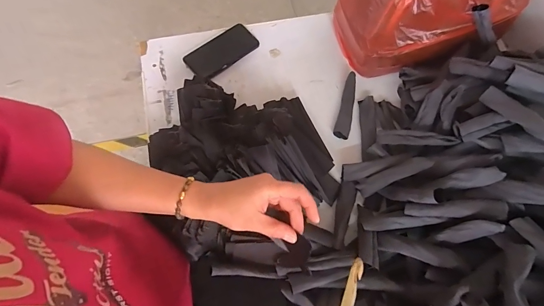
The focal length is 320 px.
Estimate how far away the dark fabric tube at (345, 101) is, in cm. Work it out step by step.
Opposite edges: (354, 73), (339, 139)
Actual size parallel to the image plane: about 14.8 cm
Size in the image = sqrt((354 - 339)^2 + (139 - 73)^2) = 68 px
Depth = focal length * actual size / size in the image = 320 * 14.8 / 68 = 69.6 cm
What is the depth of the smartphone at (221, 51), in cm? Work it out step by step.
Opposite edges: (191, 71), (252, 34)
Actual size parallel to the image plane: about 16.4 cm
Size in the image = sqrt((252 - 191)^2 + (71 - 34)^2) = 71 px
Depth = focal length * actual size / size in the image = 320 * 16.4 / 71 = 73.9 cm
